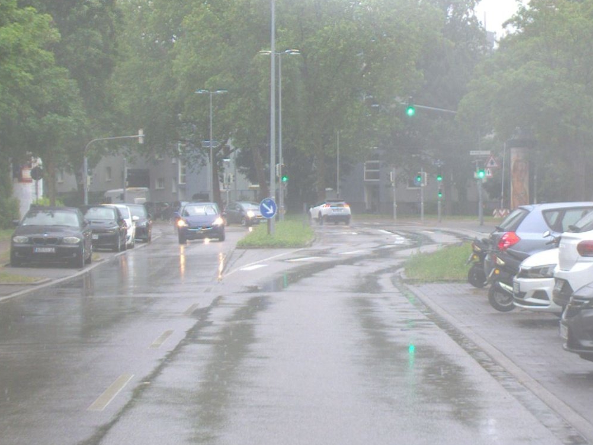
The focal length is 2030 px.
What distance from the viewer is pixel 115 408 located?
47.7 feet

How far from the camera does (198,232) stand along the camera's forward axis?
2943 inches

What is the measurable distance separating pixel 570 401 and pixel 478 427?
1966mm

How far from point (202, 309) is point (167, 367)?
9.13 meters

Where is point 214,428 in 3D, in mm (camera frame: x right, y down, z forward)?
(-547, 1358, 13516)

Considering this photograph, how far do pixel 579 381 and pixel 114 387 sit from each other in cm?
384

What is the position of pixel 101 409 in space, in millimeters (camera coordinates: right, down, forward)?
(-1401, 1333, 14613)

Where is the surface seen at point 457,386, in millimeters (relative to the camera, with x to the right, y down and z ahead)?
(1317, 1339, 16643)

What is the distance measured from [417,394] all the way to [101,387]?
2.53 metres

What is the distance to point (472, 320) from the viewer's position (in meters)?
25.2

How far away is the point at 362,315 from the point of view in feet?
85.9

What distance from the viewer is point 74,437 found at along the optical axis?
13108mm

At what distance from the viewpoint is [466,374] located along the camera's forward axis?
17721 millimetres

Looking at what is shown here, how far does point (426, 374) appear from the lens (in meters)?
17.7

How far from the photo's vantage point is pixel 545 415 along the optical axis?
14.4m

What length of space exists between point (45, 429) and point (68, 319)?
3410 centimetres

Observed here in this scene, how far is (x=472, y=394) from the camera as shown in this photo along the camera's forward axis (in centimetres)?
1604

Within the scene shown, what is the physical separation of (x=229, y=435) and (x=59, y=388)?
11.6ft
